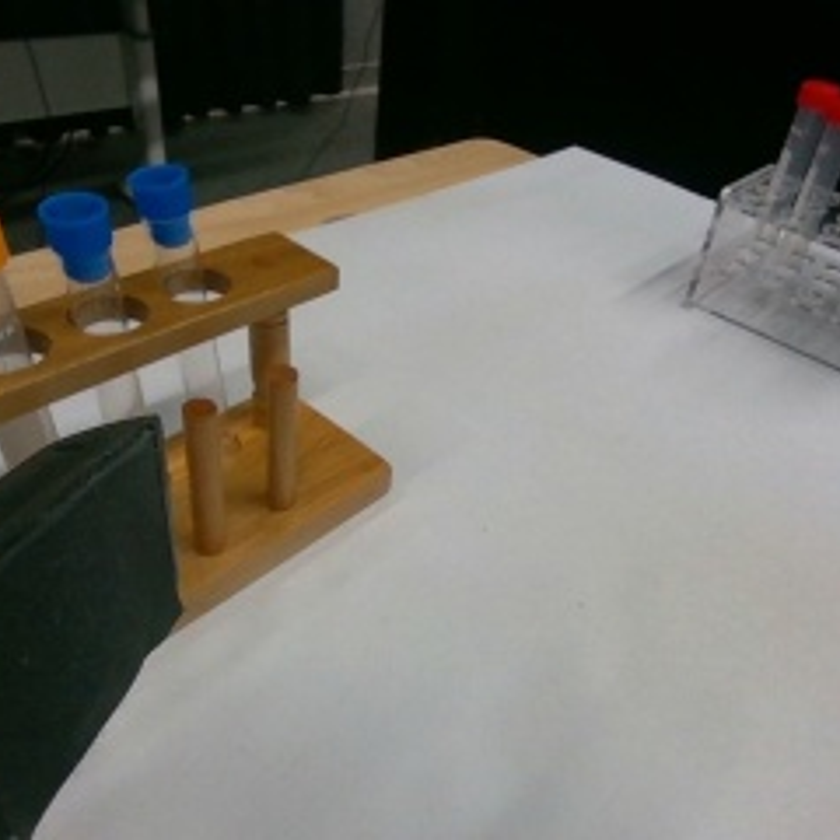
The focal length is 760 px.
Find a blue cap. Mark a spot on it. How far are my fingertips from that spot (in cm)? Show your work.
Where the fingertips would meet: pixel (530, 471), depth ~ 11.4 cm
Blue cap: pixel (71, 211), depth ~ 19.8 cm
Forward = object depth - fingertip depth = 19.8 - 11.4 = 8.4 cm
Right of the fingertips ~ -11.2 cm
Down from the fingertips ~ -6.2 cm
Total distance = sqrt(forward**2 + right**2 + down**2) = sqrt(8.4**2 + (-11.2)**2 + (-6.2)**2) = 15.3 cm
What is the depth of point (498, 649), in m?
0.251
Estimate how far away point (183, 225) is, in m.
0.222
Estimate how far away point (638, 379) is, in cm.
39.1
